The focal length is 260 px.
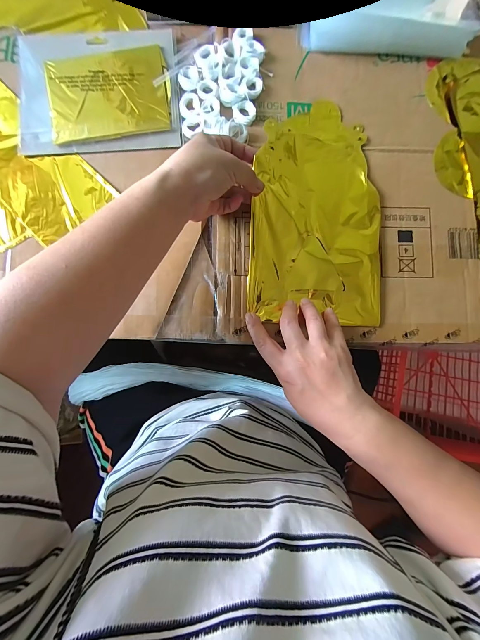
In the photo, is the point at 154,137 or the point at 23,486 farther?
the point at 154,137

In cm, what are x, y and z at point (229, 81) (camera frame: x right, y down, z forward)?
(-1.4, -30.7, 33.8)

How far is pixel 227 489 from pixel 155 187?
25.5cm

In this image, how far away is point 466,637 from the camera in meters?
0.166

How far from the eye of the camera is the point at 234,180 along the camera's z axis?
0.865 ft

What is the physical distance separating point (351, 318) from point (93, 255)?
10.82 inches

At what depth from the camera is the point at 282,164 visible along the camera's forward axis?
0.313 metres

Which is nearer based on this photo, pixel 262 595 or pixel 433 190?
pixel 262 595

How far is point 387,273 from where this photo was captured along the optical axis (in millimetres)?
325

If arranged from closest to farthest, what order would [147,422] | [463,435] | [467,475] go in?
[467,475], [147,422], [463,435]

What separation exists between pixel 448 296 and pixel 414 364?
468 mm

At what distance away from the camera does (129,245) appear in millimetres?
212

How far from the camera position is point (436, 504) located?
0.235 metres

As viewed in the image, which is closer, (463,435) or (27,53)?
(27,53)

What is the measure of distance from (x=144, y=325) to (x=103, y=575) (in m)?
0.217

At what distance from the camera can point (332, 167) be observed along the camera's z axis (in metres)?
0.326

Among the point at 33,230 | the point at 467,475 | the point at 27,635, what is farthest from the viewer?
the point at 33,230

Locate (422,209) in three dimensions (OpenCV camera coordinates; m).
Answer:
(0.231, -0.139, 0.332)

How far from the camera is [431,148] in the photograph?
1.105 feet

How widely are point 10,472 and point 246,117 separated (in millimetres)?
408

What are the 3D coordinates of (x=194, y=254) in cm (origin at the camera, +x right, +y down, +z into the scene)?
(-5.6, -8.0, 32.0)

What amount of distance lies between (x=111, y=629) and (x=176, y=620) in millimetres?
33

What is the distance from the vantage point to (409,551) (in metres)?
0.234
